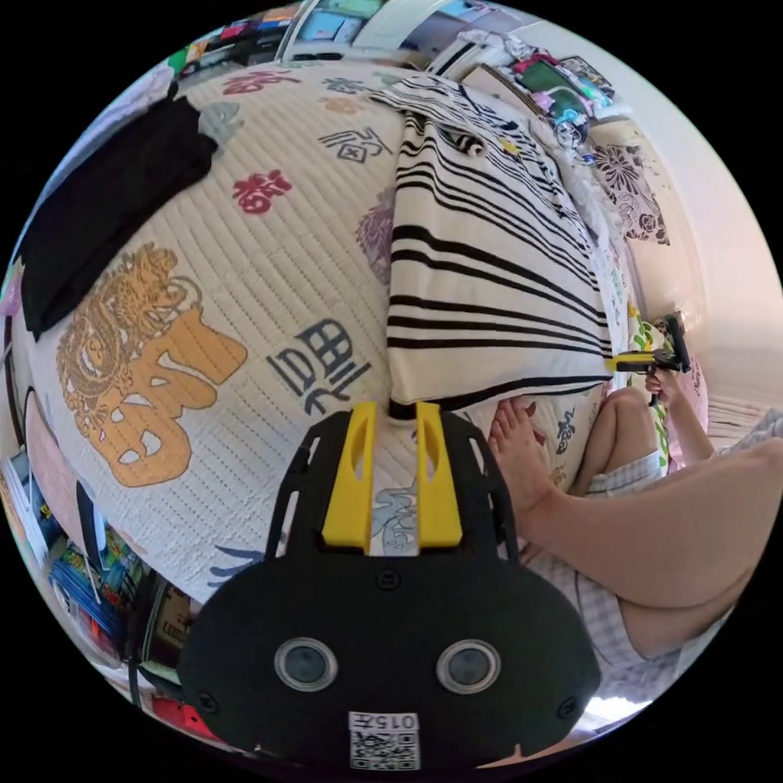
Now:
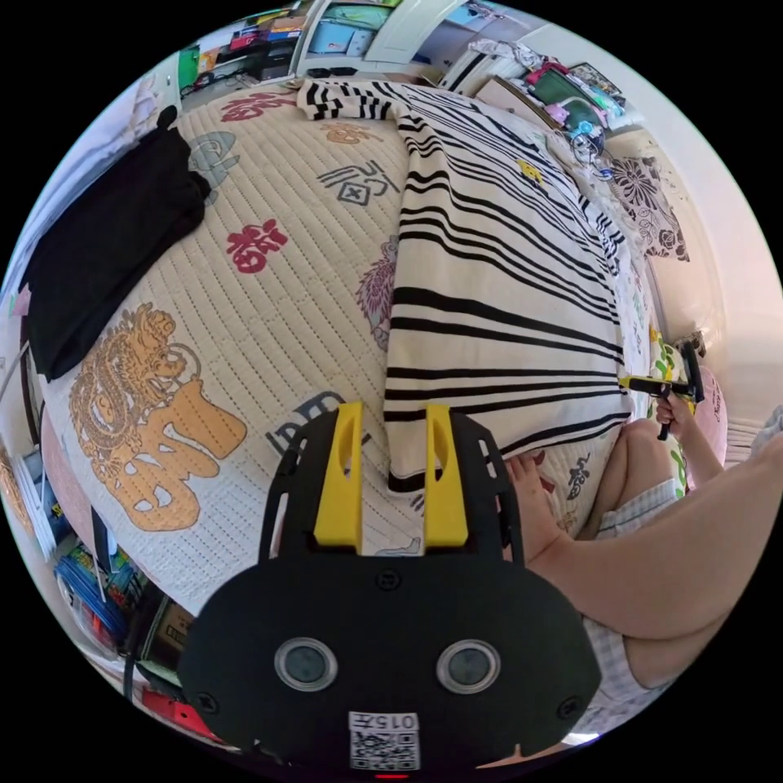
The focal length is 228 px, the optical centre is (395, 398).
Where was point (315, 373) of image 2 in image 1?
[316, 300]
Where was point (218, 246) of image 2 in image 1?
[224, 192]
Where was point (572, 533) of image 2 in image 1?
[563, 487]
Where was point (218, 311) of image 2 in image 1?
[223, 246]
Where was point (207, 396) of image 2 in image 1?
[207, 322]
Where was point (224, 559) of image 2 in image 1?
[217, 513]
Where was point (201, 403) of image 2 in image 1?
[200, 329]
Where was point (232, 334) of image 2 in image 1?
[236, 266]
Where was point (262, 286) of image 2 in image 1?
[266, 225]
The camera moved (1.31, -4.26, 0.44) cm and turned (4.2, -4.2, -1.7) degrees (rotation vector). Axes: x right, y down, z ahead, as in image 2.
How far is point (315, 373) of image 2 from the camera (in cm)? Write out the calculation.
In image 1: (316, 300)
Lens distortion: too large to triangulate
Estimated depth ≈ 15.4 cm
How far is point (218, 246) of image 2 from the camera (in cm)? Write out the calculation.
In image 1: (224, 192)
Lens distortion: too large to triangulate
Estimated depth ≈ 11.9 cm
